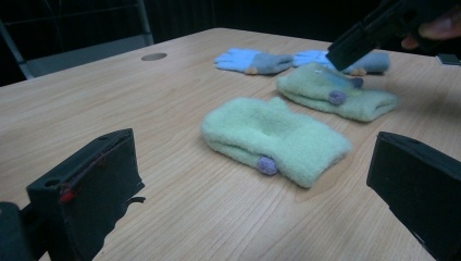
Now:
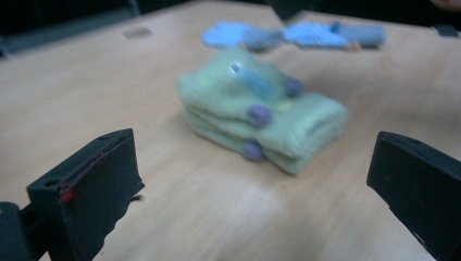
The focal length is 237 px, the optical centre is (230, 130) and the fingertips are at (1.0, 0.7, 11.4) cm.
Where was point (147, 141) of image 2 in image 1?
[163, 155]
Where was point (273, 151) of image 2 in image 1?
[286, 166]
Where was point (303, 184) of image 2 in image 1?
[315, 197]
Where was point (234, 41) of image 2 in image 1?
[246, 67]
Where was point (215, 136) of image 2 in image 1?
[232, 152]
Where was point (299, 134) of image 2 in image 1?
[312, 150]
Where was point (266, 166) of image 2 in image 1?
[280, 181]
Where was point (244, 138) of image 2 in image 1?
[259, 154]
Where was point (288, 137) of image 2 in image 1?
[300, 152]
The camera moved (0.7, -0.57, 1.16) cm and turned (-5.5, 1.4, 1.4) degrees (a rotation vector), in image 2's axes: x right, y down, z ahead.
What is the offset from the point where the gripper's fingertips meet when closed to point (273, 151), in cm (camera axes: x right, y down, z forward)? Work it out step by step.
In image 1: (286, 166)
Lens distortion: small
With the camera's turn undone = (286, 166) rotated by (5.5, -1.4, -1.4) degrees = (280, 142)
Shift in y = 142 − 151 = -9 px, too small to triangulate
Depth ≈ 15.8 cm
Right of the camera = (x − centre x) × depth ÷ focal length = (273 − 230) × 15.8 ÷ 237 = 2.9 cm
Down from the camera = (y − centre y) × depth ÷ focal length = (151 − 130) × 15.8 ÷ 237 = 1.4 cm
Offset = (right, down, depth) − fingertips = (2.9, 1.4, 15.8) − (1.0, 0.7, 11.4) = (1.9, 0.7, 4.4) cm
If I closed now, would that point be between the fingertips? no
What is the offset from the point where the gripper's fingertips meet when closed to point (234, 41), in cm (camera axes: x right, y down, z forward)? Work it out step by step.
In image 1: (246, 67)
Lens distortion: small
With the camera's turn undone = (246, 67) rotated by (5.5, -1.4, -1.4) degrees = (239, 42)
Shift in x = 239 − 234 = 5 px, too small to triangulate
Depth ≈ 33.4 cm
Right of the camera = (x − centre x) × depth ÷ focal length = (234 − 230) × 33.4 ÷ 237 = 0.6 cm
Down from the camera = (y − centre y) × depth ÷ focal length = (41 − 130) × 33.4 ÷ 237 = -12.5 cm
Offset = (right, down, depth) − fingertips = (0.6, -12.5, 33.4) − (1.0, 0.7, 11.4) = (-0.4, -13.2, 22.0) cm
If I closed now, would that point be between the fingertips? no
